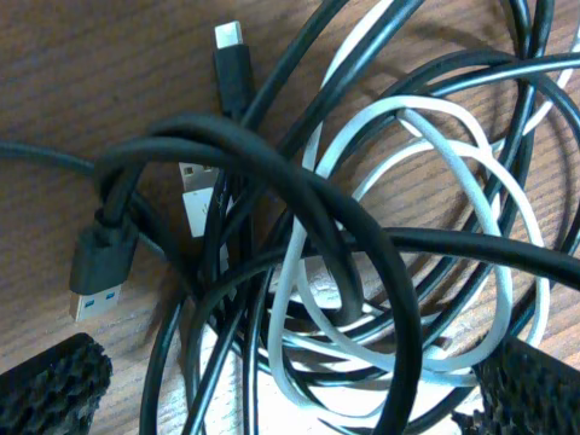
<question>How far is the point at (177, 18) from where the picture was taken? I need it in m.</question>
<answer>About 0.112 m from the camera.</answer>
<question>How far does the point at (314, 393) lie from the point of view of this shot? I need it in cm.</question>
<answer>Close to 13.6 cm.</answer>
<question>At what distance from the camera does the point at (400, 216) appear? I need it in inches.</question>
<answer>It's about 5.3 in away.</answer>
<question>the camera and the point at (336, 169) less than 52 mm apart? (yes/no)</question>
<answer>no</answer>
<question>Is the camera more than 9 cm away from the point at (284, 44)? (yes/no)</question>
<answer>yes</answer>
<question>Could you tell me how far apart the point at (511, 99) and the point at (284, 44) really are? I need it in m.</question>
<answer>Straight line: 0.083 m.</answer>
